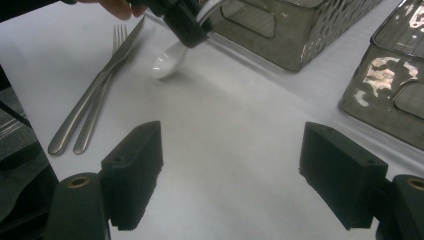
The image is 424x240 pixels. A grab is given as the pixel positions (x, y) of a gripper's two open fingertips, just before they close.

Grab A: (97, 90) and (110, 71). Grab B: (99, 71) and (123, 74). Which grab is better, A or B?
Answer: B

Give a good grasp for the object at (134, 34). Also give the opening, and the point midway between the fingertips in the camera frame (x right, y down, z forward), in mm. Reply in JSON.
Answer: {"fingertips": [[100, 65], [131, 72]], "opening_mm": 50, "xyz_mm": [-124, -67, 281]}

